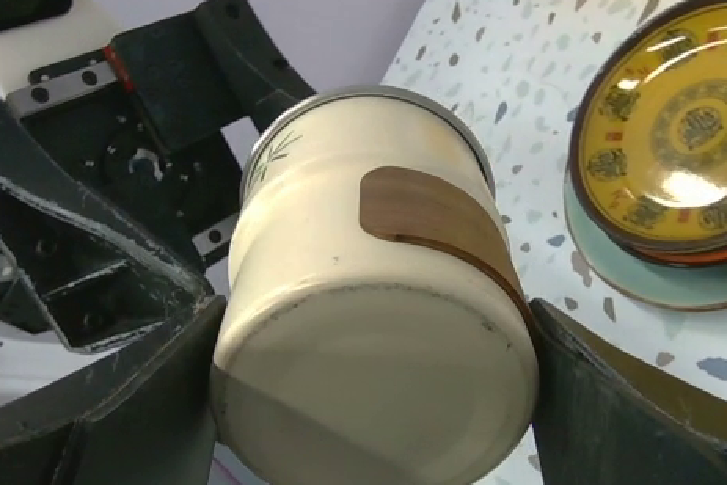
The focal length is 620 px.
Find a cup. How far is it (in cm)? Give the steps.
Position in the image: (377, 353)
Edges: (220, 330), (514, 271)
Size in the image = sqrt((514 - 220)**2 + (330 - 271)**2) = 300 px
Actual size ~ 5.5 cm
Distance from the camera = focal length * actual size / size in the image = 620 * 5.5 / 300 = 11.4 cm
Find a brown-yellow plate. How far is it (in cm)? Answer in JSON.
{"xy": [715, 142], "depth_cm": 32.4}
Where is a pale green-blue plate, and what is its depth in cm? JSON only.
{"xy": [652, 283], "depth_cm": 35.0}
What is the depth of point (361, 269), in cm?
10.2
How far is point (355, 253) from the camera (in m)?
0.106
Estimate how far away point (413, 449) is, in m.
0.116
